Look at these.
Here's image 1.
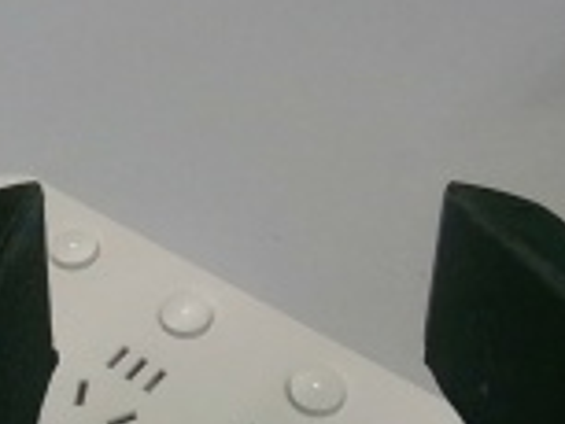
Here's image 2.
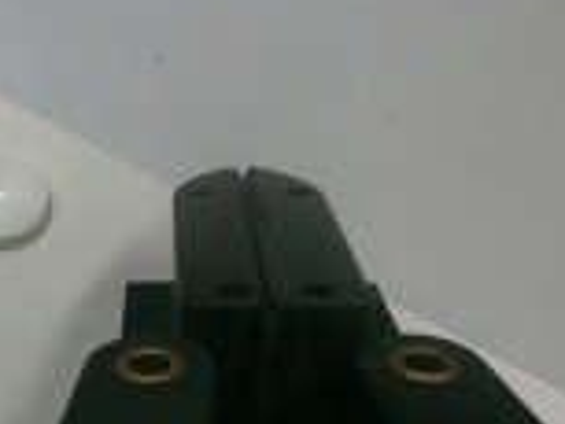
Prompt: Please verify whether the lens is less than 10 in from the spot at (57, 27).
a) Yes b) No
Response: a)

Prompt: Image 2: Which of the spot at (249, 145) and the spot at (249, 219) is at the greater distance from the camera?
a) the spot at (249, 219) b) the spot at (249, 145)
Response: b)

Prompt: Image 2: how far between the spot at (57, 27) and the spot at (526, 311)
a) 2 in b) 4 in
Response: b)

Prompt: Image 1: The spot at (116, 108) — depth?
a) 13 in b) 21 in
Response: a)

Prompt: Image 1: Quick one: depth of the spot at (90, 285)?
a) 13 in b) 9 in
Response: b)

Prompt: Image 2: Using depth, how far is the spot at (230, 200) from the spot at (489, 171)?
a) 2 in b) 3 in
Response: b)

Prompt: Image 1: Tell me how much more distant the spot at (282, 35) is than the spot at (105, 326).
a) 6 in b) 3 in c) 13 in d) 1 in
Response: a)

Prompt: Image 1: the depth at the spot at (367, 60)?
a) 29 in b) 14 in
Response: b)

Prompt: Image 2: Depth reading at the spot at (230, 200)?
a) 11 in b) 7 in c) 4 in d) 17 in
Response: c)

